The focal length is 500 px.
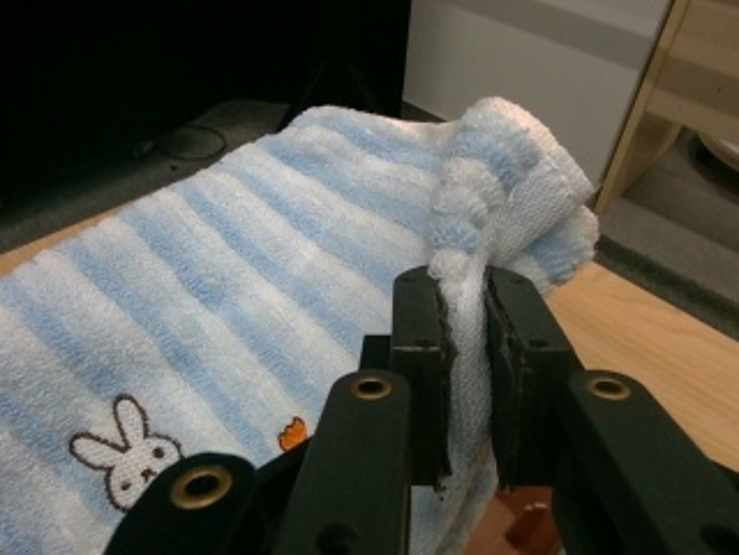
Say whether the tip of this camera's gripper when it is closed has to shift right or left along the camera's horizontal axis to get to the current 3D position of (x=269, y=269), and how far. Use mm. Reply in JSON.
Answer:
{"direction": "left", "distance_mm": 47}

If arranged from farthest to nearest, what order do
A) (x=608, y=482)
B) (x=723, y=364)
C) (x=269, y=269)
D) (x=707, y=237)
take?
(x=707, y=237), (x=723, y=364), (x=269, y=269), (x=608, y=482)

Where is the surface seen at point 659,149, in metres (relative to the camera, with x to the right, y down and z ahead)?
(0.910, -0.403, 1.493)

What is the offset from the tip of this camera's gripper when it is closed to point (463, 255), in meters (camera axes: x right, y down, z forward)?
(0.000, -0.011, -0.010)

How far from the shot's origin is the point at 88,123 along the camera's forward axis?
1248 millimetres

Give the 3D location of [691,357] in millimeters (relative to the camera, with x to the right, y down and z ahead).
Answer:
(211, 52, 310)

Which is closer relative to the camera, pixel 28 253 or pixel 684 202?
pixel 28 253

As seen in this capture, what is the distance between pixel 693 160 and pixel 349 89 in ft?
3.805

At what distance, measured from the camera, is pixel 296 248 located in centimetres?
14.9

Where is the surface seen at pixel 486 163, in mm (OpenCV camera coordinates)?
(26, -25, 108)

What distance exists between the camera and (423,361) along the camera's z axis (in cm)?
7.7

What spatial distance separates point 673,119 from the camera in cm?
111.3

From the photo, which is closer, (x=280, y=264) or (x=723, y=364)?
(x=280, y=264)

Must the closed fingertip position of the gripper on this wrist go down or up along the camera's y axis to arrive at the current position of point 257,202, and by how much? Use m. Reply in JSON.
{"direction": "up", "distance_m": 0.030}

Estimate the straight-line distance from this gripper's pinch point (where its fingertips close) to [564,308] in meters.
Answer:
0.257

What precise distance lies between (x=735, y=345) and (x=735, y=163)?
4.775 ft

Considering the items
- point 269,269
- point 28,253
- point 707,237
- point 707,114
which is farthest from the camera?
point 707,237

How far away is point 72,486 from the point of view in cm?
10.4

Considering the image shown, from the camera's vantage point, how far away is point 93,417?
113 millimetres

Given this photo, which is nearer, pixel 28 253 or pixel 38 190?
pixel 28 253

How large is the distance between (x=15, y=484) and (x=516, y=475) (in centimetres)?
9.4

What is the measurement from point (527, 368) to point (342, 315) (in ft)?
0.205

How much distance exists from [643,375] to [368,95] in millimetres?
1176

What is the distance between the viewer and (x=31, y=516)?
0.331 feet

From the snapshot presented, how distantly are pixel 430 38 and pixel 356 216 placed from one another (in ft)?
4.719

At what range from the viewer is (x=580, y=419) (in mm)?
61

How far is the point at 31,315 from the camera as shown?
0.398ft
